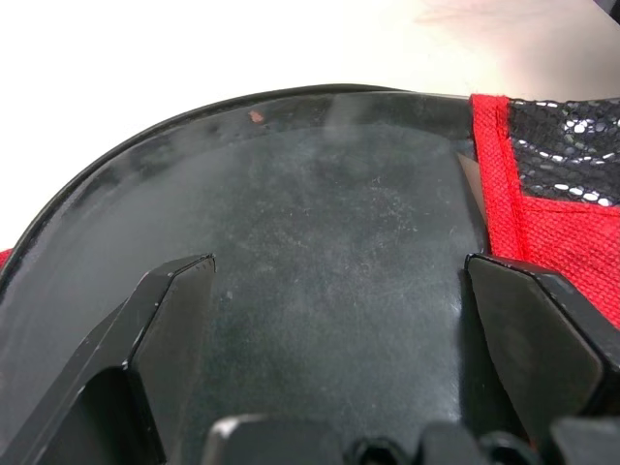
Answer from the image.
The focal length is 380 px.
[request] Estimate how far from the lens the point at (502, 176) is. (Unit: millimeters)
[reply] 120
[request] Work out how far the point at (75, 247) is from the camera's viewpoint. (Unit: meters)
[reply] 0.128
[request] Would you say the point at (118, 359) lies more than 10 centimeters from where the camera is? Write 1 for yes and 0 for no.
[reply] 0
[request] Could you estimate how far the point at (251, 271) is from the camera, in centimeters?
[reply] 11.7
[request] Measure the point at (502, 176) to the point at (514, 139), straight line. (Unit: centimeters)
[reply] 1.8
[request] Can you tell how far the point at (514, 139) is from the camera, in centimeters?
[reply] 12.7
